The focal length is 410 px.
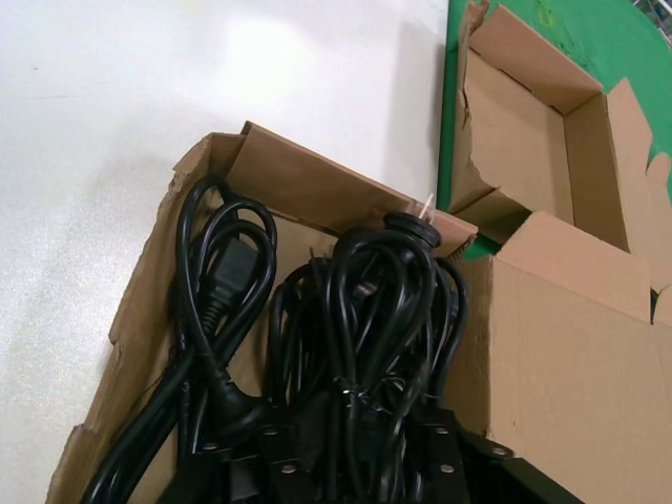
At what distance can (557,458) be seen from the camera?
0.254 metres

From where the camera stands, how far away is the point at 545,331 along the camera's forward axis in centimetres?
28.9

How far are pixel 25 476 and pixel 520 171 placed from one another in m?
0.455

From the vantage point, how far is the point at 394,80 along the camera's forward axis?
15.60 inches

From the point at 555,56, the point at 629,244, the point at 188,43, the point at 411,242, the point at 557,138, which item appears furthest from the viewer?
the point at 557,138

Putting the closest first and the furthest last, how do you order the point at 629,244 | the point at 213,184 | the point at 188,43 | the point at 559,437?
the point at 213,184 → the point at 559,437 → the point at 188,43 → the point at 629,244

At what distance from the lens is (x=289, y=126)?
0.318 m

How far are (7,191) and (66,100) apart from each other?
68 mm

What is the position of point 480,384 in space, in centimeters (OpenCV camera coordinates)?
(8.8, 8.1, 25.5)

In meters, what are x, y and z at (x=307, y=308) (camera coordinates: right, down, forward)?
(-0.018, 0.031, 0.240)

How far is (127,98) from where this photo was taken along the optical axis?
265 mm

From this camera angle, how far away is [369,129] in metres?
0.357

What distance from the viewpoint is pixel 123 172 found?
24.7 centimetres

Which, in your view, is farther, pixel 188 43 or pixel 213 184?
pixel 188 43

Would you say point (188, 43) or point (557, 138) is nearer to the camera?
point (188, 43)

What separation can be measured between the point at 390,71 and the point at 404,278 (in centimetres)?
28.0

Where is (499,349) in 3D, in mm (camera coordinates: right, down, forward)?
(104, 61, 265)

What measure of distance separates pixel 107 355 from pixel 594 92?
0.562m

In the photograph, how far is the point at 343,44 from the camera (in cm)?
38.1

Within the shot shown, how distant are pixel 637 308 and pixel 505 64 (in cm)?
30.0

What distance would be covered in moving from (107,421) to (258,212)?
13.2 centimetres

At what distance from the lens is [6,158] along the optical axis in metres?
0.221

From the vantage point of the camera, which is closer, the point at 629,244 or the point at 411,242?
the point at 411,242
